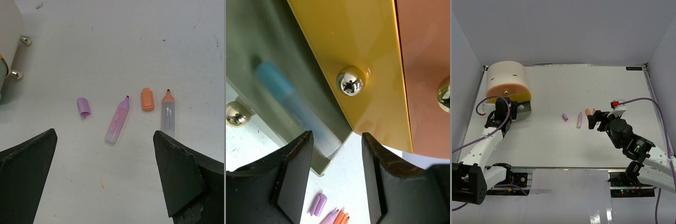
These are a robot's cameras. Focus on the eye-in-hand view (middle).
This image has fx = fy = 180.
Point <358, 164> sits 483 millimetres from the camera.
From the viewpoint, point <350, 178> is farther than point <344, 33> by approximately 346 millimetres.
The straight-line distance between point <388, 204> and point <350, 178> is 429 millimetres.
